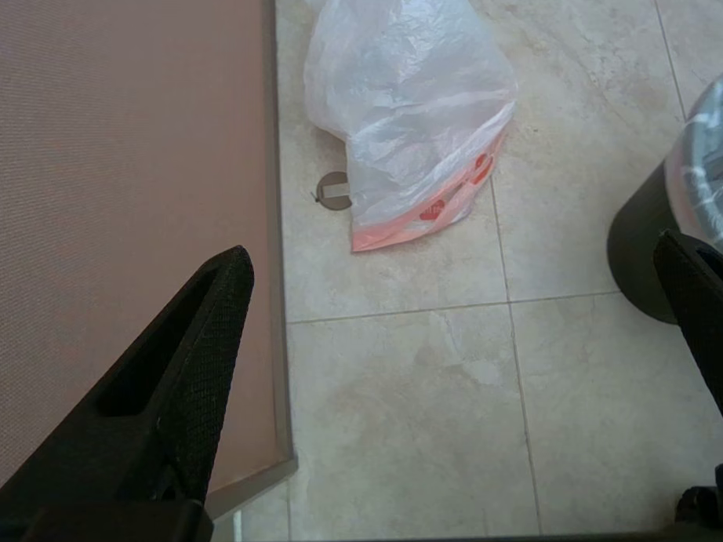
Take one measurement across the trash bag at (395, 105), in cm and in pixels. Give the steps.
Physical size ≈ 26.3 cm
Opposite edges: (325, 129), (511, 68)
Apparent size = √((511 - 325)² + (129 - 68)²) = 196 px
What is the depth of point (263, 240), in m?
0.612
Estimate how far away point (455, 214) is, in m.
0.697
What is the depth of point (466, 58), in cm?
63.6
